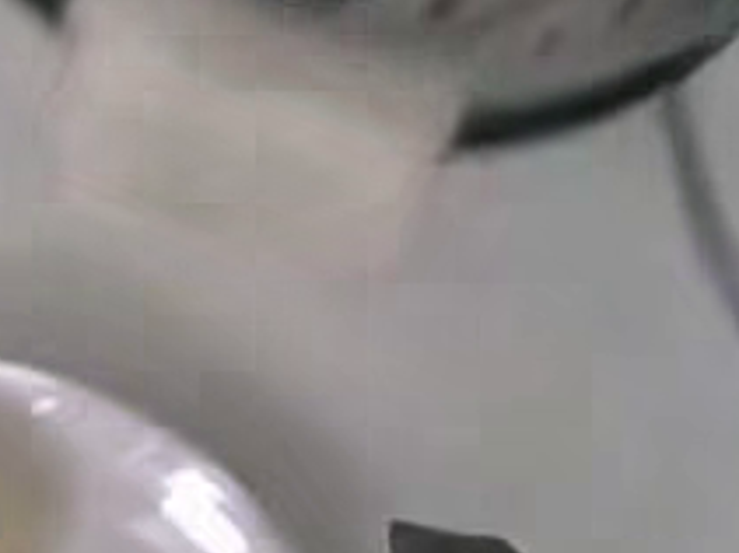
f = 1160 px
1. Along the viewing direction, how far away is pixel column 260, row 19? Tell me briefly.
Its depth is about 0.240 m.
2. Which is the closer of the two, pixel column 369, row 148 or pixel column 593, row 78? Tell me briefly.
Pixel column 369, row 148.
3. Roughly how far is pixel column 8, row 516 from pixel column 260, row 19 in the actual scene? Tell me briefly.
Approximately 0.228 m.
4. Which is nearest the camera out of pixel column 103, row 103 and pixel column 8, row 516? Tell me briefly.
Should be pixel column 103, row 103.
